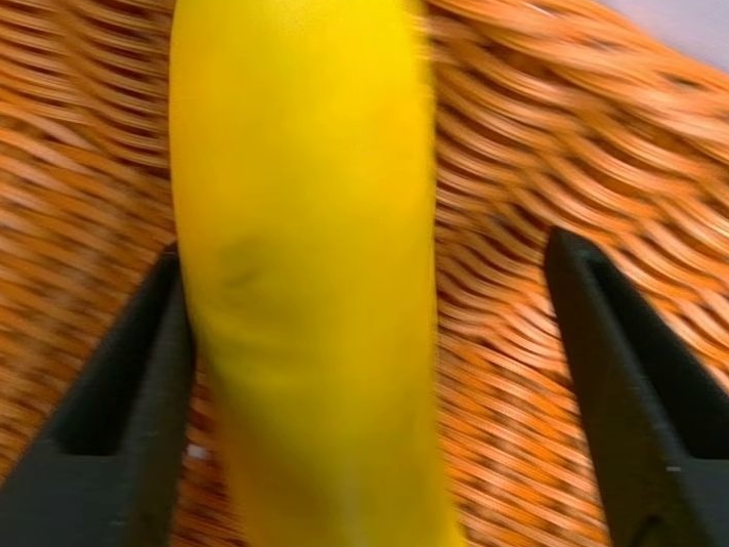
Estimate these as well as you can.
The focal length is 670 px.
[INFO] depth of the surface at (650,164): 122 millimeters.
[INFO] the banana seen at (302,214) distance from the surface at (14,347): 97 millimeters.
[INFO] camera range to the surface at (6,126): 152 millimeters.
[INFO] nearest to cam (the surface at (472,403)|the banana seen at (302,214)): The banana seen at (302,214).
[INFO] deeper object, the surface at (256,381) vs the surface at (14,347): The surface at (14,347).
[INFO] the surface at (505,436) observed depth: 180 millimeters.
